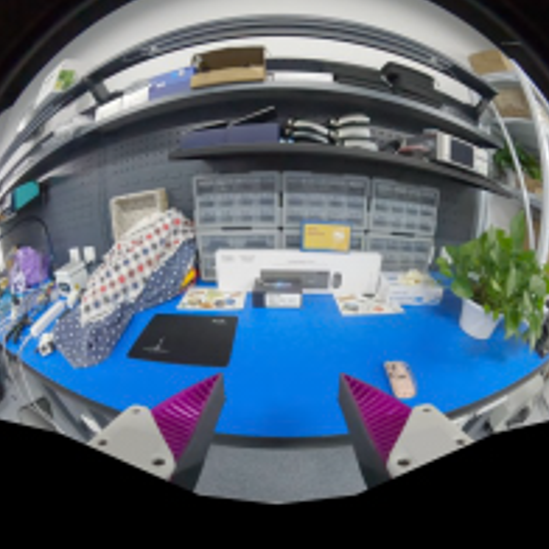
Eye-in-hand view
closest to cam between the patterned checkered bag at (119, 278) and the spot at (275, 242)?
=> the patterned checkered bag at (119, 278)
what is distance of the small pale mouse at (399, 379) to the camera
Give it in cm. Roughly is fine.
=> 41 cm
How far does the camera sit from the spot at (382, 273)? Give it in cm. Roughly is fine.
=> 80 cm
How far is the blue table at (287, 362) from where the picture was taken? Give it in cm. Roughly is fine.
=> 50 cm
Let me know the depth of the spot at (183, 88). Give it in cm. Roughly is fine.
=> 58 cm
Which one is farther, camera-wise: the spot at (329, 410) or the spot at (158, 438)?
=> the spot at (329, 410)
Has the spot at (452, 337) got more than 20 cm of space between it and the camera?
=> yes
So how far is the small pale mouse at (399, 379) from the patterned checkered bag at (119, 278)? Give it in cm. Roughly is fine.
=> 77 cm
